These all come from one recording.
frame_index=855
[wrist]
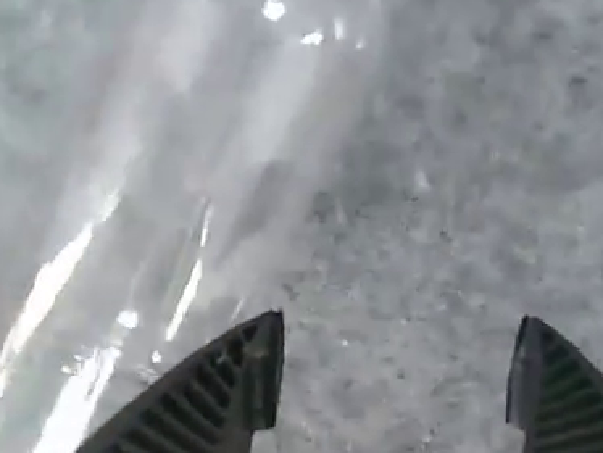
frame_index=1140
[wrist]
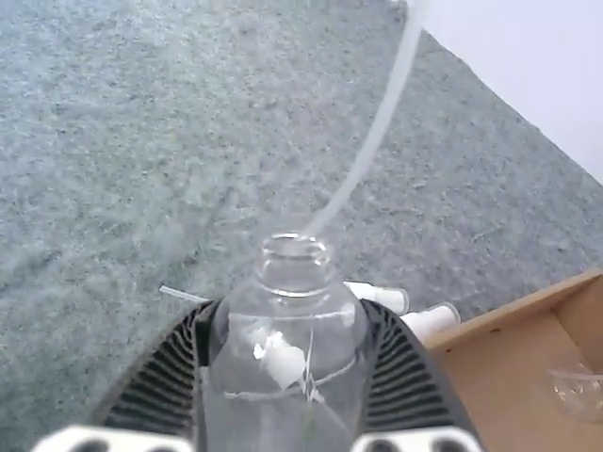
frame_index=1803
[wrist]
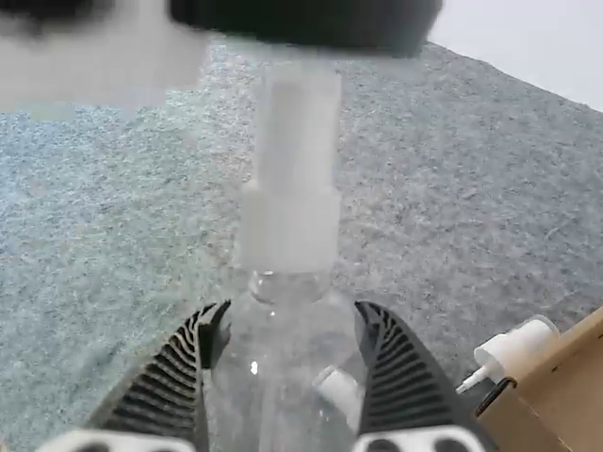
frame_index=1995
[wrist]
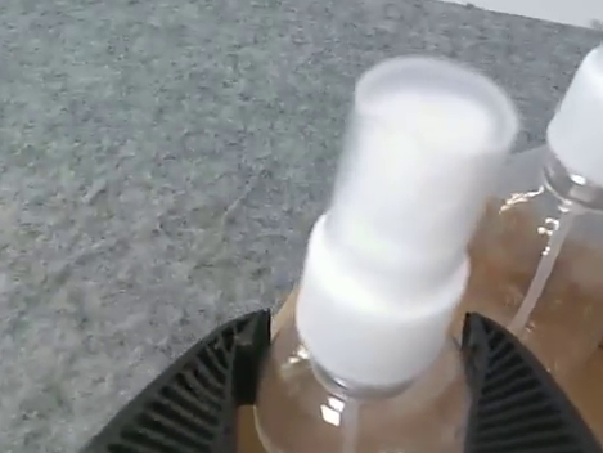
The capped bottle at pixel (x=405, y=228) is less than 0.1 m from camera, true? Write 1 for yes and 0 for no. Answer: 1
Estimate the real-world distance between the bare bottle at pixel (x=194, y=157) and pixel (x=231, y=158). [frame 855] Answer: That's roughly 0.007 m.
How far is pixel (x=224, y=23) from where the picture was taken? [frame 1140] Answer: About 0.416 m.
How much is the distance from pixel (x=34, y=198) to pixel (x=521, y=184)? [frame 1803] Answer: Best guess: 0.381 m.
